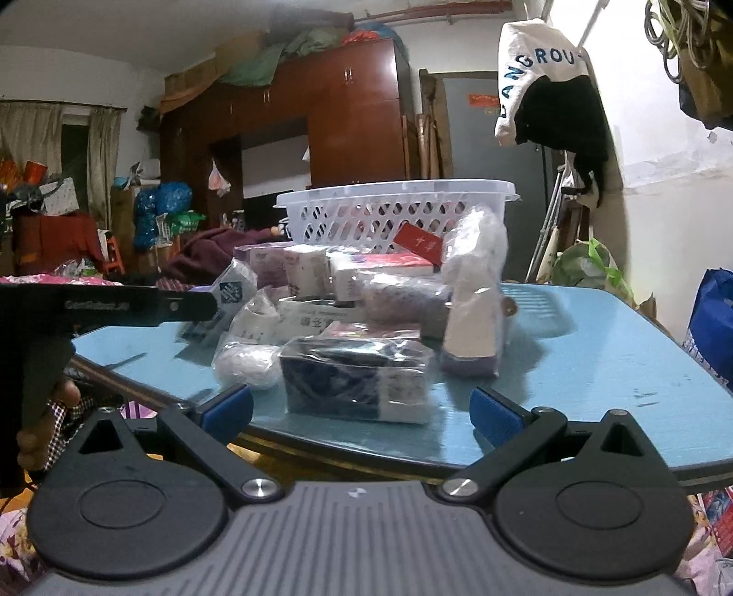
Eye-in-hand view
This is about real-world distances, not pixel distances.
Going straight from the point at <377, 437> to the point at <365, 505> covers 0.095 metres.
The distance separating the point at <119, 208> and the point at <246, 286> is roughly 3.874 metres.
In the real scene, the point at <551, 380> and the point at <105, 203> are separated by 4.198 metres, point to point.
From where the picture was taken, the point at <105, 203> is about 2.873 metres away.
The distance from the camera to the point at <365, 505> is 0.053 metres.
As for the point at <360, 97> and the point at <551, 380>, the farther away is the point at <360, 97>.
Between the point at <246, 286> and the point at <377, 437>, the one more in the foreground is the point at <377, 437>.
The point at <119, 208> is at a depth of 2.933 metres.
